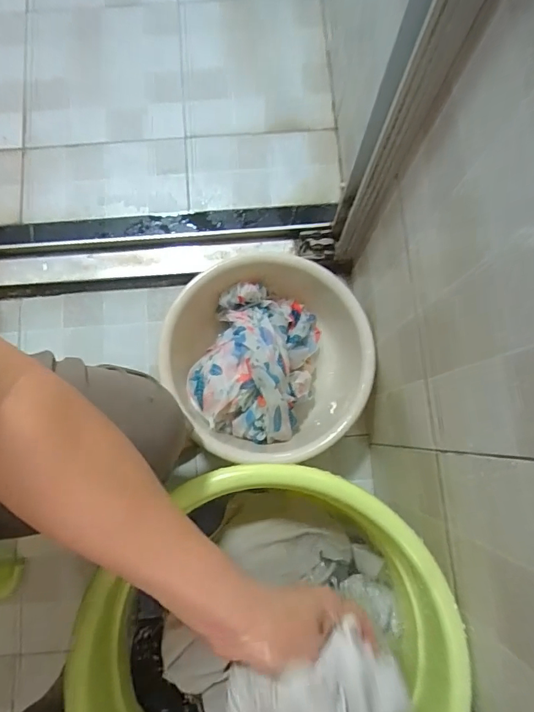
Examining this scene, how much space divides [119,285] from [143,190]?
0.593 feet

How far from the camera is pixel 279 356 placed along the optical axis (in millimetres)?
649

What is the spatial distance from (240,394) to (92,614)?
0.330m

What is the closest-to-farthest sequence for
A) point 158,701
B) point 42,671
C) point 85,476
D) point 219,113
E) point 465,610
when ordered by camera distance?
point 85,476 → point 465,610 → point 158,701 → point 42,671 → point 219,113

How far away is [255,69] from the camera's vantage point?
102.1cm

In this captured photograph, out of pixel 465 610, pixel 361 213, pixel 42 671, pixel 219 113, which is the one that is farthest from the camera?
pixel 219 113

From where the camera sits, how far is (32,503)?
27.2cm

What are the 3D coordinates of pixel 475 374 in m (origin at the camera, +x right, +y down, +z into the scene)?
(0.174, 0.016, 0.361)

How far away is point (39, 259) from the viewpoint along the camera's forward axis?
75.1cm

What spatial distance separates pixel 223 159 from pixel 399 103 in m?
0.484

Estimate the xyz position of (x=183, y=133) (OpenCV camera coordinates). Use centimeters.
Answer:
(-15.5, -41.4, 80.6)

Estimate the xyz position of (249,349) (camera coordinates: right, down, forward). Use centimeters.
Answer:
(-2.7, -1.0, 64.3)

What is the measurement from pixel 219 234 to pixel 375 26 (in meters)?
0.539

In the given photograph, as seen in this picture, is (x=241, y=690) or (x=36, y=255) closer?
(x=241, y=690)

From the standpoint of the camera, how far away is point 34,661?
682 mm

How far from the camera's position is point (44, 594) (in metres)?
0.702

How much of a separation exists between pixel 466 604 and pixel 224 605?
0.263 m

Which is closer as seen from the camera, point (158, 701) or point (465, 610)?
point (465, 610)

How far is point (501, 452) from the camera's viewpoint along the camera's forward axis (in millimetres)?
331

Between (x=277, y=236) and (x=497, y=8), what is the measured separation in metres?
0.487

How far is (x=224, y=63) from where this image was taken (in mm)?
988

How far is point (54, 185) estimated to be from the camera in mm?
796
